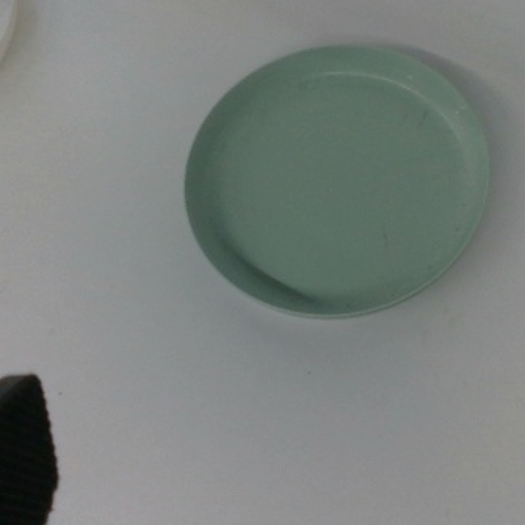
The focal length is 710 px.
find the forward offset of the green bowl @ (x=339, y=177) from the fingertips along the gripper's axis
(a) 32.8 centimetres
(b) 52.8 centimetres
(c) 12.7 centimetres
(d) 20.4 centimetres
-> (a)
The green bowl is to the right of the end effector, true?
(a) No
(b) Yes
-> (b)
